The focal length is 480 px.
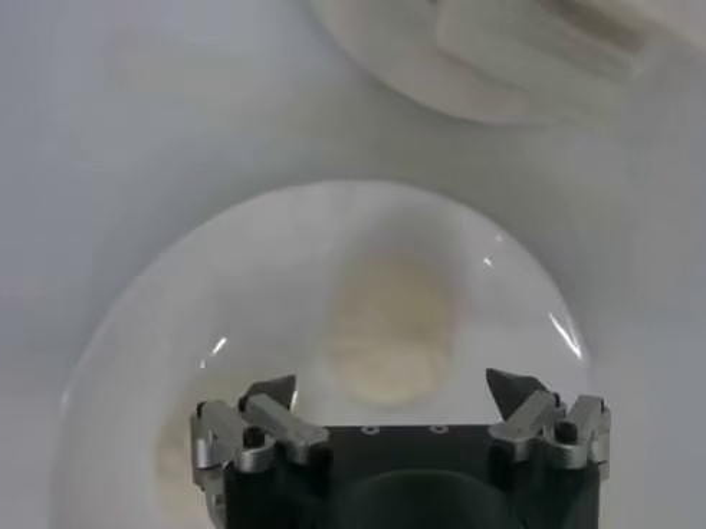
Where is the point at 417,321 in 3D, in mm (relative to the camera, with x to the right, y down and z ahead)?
(39, 34, 286)

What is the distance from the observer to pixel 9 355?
24.2 centimetres

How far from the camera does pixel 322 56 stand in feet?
0.93

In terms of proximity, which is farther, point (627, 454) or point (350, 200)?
point (627, 454)

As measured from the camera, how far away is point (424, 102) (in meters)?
0.29

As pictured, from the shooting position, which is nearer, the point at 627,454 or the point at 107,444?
the point at 107,444

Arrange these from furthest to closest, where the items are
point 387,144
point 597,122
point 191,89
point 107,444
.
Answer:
point 597,122, point 387,144, point 191,89, point 107,444

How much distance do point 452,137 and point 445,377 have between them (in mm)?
152

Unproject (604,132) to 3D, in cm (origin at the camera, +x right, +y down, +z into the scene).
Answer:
(17.9, -9.3, 33.0)

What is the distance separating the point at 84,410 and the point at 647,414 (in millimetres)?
363

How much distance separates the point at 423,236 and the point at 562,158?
12.7 cm

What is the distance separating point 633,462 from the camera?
33.2cm

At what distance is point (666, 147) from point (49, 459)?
0.44 meters

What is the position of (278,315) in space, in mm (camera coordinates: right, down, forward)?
(-41, 28, 266)

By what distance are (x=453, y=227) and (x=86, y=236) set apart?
0.654ft

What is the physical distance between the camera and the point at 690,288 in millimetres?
346

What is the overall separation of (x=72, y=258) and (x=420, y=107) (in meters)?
0.21

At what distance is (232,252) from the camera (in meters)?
0.25

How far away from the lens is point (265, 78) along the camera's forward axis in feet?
0.90

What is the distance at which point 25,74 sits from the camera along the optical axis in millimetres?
247

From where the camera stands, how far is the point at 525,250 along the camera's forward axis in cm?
28.4

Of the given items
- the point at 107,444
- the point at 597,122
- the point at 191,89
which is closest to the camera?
the point at 107,444

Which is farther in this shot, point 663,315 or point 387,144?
point 663,315
